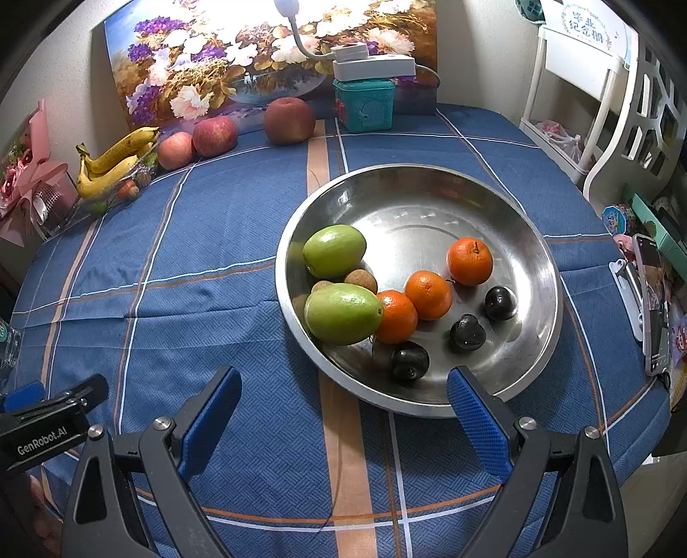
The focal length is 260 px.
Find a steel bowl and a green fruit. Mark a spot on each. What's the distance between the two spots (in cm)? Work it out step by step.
Steel bowl: pixel (411, 212), depth ≈ 24.7 cm
Green fruit: pixel (342, 312), depth ≈ 14.5 cm
Gap across the image ≈ 11.5 cm
Depth gap = 24.7 − 14.5 = 10.2 cm
Distance = √(gap across the image² + depth gap²) = √(11.5² + 10.2²) = 15.4 cm
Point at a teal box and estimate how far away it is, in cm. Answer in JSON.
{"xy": [363, 101], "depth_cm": 29.8}
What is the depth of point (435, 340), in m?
0.185
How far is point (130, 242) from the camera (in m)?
0.269
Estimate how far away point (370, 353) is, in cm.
18.3
